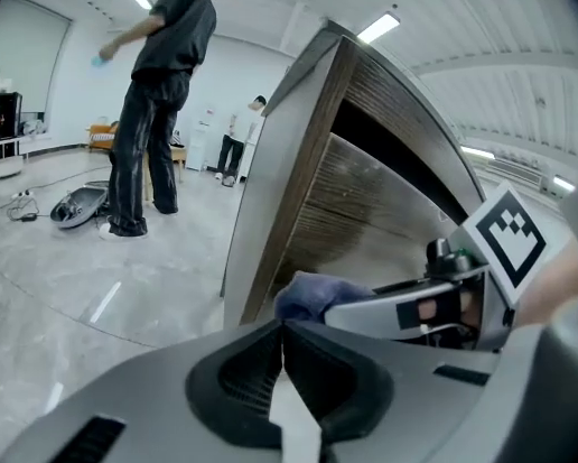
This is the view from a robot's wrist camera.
the cloth/the surface at <183, 322> farther from lens: The surface at <183, 322>
the surface at <194, 209>/the surface at <246, 318> closer to camera: The surface at <246, 318>
d(the surface at <168, 259>, the surface at <198, 91>): 337.9 centimetres
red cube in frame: No
